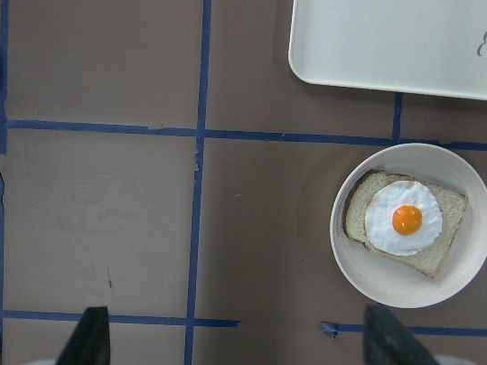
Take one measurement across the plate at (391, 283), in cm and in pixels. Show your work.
Real span ≈ 20.0 cm
Edges: (408, 144), (408, 307)
Apparent span = 307 − 144 = 163 px
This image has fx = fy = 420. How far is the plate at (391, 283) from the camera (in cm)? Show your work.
Depth = focal length × real span / apparent span = 420 × 20.0 / 163 = 51.5 cm
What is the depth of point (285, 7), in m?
0.503
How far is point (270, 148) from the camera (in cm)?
51.6
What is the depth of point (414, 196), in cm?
49.6
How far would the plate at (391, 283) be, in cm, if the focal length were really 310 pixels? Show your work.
Depth = focal length × real span / apparent span = 310 × 20.0 / 163 = 38.0 cm
